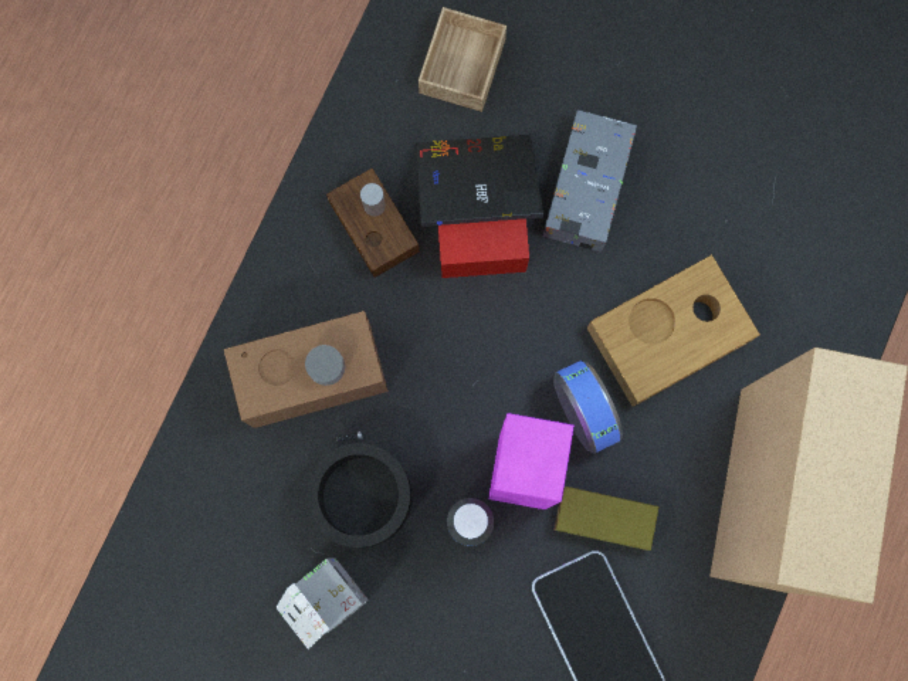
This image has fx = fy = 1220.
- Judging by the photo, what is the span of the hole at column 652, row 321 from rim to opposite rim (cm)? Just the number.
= 4.5
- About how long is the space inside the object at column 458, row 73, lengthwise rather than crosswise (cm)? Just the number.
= 7.8
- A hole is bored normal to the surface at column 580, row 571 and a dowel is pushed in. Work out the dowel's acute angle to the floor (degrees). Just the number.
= 90
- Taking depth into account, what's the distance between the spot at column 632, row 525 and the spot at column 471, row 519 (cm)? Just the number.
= 17.5
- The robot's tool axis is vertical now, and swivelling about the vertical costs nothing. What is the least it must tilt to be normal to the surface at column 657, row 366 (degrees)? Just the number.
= 0
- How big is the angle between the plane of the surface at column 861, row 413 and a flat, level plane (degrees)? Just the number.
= 0
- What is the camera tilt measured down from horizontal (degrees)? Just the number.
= 80
